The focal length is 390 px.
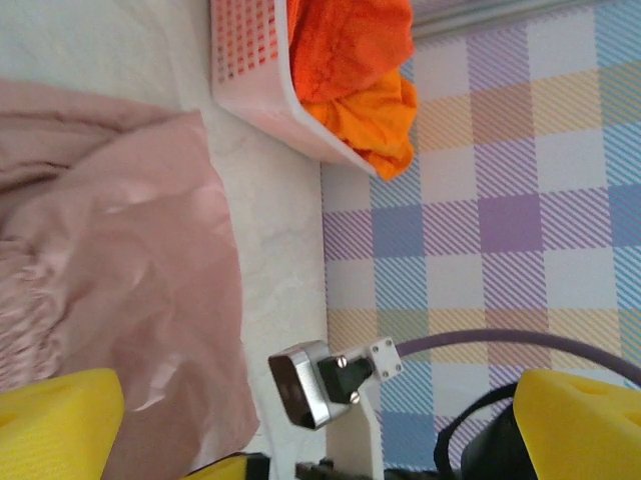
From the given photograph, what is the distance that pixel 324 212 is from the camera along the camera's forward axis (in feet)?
2.386

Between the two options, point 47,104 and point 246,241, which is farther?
point 246,241

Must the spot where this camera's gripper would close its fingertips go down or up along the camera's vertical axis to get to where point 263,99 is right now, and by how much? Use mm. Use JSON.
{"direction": "up", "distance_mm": 165}

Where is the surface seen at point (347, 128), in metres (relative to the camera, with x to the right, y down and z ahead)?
(0.039, -0.136, 0.475)

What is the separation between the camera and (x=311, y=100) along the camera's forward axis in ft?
1.480

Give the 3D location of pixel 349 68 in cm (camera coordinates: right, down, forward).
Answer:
(3.7, -18.5, 41.9)

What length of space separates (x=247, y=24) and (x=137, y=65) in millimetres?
109

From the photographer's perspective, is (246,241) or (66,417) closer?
(66,417)

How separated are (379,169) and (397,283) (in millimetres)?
201

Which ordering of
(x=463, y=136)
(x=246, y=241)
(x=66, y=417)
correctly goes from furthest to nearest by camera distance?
(x=463, y=136), (x=246, y=241), (x=66, y=417)

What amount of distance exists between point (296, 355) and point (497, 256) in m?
0.513

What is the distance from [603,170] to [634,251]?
0.407 feet

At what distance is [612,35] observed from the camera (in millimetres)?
574

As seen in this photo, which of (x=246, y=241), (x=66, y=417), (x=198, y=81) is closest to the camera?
(x=66, y=417)

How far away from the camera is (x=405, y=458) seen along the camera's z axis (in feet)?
2.170

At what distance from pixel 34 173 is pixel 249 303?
0.864 feet

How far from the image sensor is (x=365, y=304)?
0.693 m

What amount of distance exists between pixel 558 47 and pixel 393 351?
62.4cm

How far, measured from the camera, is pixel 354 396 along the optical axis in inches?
7.63

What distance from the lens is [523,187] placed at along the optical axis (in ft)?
2.000

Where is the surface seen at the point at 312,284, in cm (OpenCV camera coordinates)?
(-0.3, 6.8, 62.0)

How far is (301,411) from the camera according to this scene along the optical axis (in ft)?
0.670

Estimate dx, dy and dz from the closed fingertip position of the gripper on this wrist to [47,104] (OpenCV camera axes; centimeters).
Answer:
(-16.7, -12.1, 15.0)

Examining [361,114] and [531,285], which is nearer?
[361,114]

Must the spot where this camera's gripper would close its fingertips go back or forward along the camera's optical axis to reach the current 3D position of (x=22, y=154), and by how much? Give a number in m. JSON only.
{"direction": "forward", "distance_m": 0.128}

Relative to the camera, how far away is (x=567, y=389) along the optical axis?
0.077 m

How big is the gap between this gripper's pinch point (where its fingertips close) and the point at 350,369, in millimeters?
110
